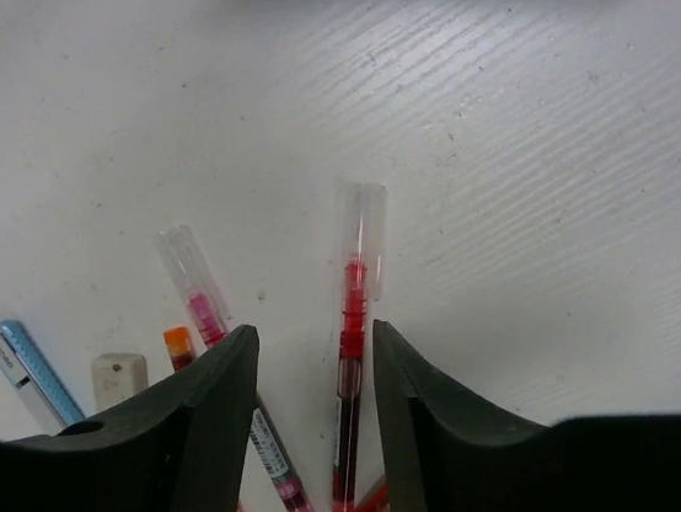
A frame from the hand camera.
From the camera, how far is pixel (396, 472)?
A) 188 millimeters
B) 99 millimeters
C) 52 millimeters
B)
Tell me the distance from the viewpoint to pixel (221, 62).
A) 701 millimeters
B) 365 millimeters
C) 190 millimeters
C)
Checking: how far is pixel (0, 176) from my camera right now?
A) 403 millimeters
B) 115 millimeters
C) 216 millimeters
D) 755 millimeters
C)
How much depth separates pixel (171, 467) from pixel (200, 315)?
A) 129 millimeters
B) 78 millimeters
A)
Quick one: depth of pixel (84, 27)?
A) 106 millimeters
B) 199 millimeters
B)
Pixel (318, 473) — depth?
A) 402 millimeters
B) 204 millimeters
B)
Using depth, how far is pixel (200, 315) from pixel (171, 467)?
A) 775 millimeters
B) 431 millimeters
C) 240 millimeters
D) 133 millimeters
D)
